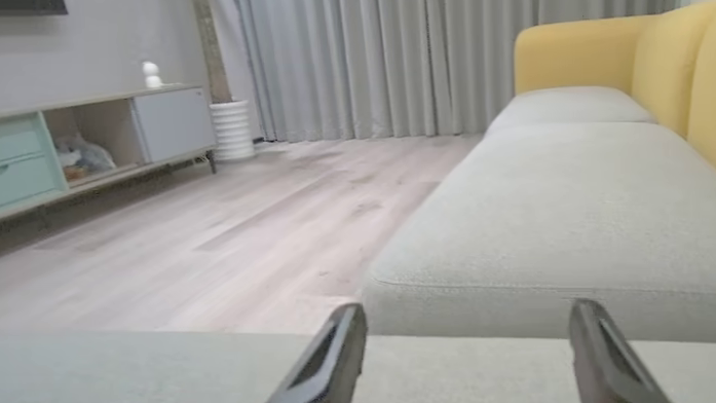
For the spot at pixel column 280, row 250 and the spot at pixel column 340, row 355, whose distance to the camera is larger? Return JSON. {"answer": "spot at pixel column 280, row 250"}
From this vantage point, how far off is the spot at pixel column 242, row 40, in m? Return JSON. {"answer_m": 4.08}
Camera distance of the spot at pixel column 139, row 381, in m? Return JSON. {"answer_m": 0.39}
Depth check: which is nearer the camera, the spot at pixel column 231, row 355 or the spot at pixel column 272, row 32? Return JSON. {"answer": "spot at pixel column 231, row 355"}
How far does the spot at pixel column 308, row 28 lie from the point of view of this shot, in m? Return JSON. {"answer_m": 3.88}
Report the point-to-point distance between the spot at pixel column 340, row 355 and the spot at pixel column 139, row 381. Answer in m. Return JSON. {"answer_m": 0.35}
